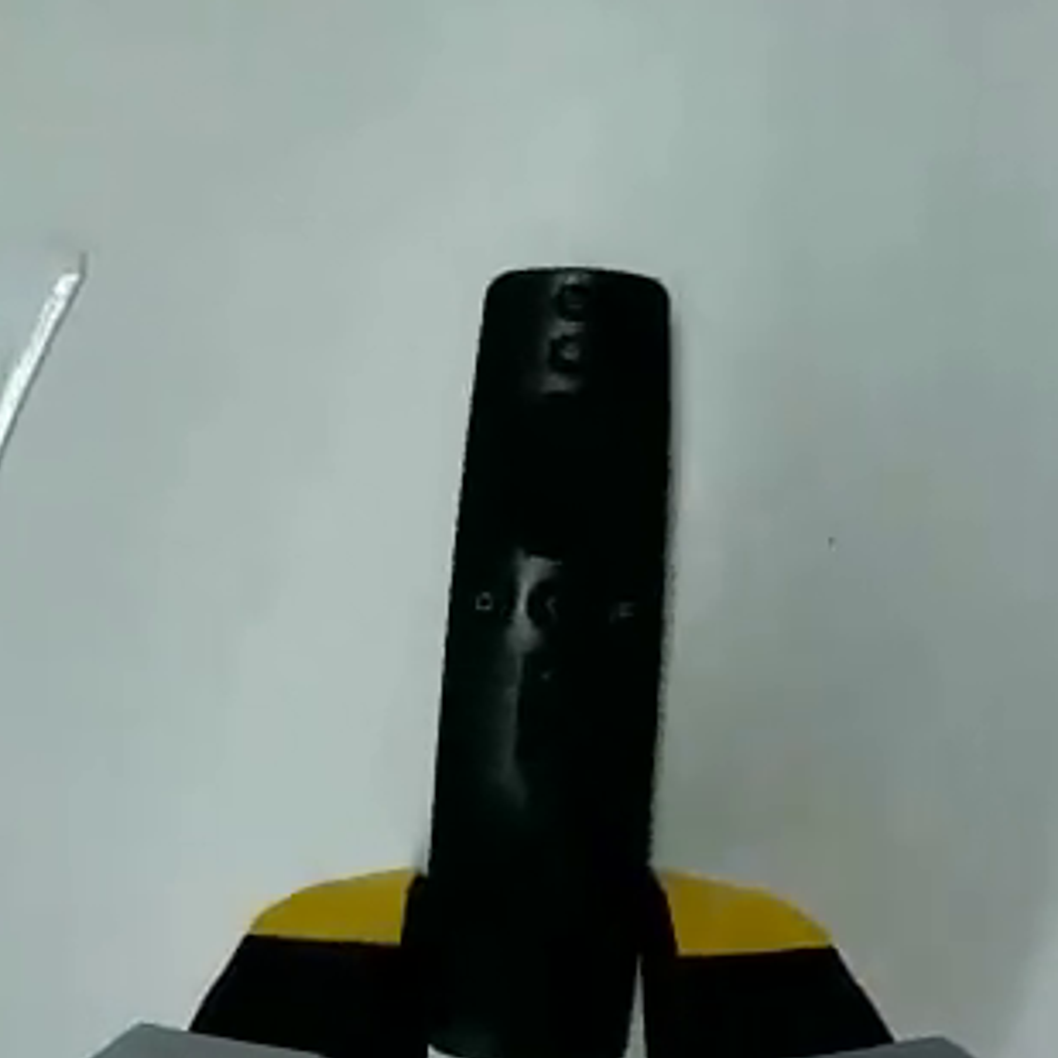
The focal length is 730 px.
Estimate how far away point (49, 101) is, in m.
0.19
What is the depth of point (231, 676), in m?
0.14
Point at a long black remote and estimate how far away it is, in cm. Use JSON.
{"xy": [535, 891], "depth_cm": 10.2}
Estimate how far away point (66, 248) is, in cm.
16.8
